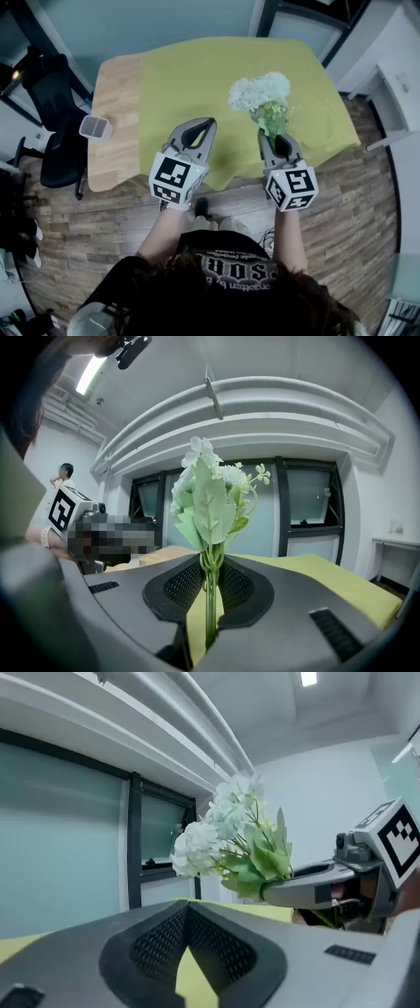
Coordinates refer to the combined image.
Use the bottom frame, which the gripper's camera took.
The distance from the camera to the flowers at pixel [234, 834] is 161 mm.
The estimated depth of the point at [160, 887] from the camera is 1380 mm.
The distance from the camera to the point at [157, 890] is 1345 mm.
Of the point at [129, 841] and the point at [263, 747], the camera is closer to the point at [129, 841].
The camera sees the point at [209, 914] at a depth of 90 mm.
